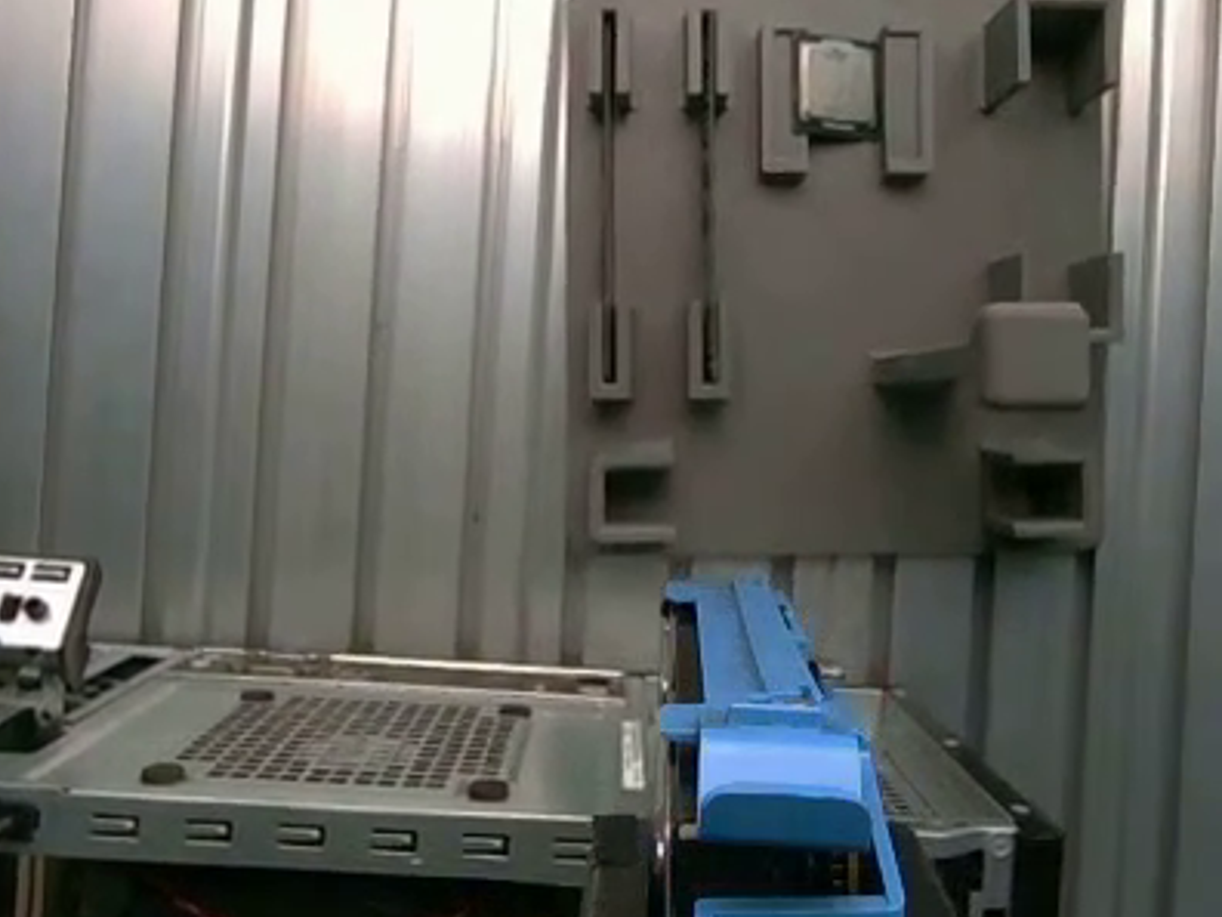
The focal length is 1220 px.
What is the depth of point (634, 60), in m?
0.46
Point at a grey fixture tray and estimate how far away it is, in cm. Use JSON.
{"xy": [847, 304], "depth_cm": 46.8}
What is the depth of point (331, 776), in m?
0.32
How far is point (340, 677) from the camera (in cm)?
41.7
